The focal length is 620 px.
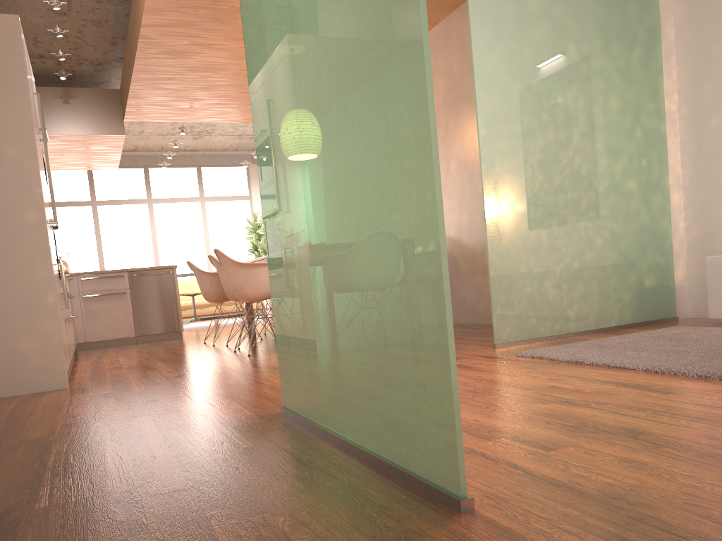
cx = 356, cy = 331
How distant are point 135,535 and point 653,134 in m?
4.30

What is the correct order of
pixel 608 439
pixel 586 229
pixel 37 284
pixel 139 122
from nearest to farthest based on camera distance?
pixel 608 439 → pixel 37 284 → pixel 586 229 → pixel 139 122

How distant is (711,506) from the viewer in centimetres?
120

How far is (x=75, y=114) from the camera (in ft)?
25.2

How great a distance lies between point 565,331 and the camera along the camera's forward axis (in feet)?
13.3

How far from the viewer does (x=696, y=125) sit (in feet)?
14.2

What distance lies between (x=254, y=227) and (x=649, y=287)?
9.23 metres

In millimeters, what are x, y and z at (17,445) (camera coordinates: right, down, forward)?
(-1286, 436, 2363)

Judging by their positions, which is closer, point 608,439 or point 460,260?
point 608,439

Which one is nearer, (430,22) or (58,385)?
(58,385)

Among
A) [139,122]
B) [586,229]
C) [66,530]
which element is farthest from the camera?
[139,122]

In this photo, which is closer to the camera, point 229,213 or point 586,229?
point 586,229

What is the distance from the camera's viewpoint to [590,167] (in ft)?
13.4

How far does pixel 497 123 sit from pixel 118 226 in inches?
389

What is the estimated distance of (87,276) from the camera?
281 inches

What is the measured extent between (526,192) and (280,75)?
228 centimetres

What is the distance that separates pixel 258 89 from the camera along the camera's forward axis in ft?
7.49

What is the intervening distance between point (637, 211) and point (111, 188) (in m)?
10.3

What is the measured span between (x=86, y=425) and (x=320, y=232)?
4.81ft

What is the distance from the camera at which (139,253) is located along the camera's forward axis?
40.0ft

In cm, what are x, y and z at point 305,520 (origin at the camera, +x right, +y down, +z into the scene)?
(-11, 41, 133)

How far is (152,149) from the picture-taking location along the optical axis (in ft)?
39.5

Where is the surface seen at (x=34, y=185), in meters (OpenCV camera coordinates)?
(-1.96, -0.89, 3.80)
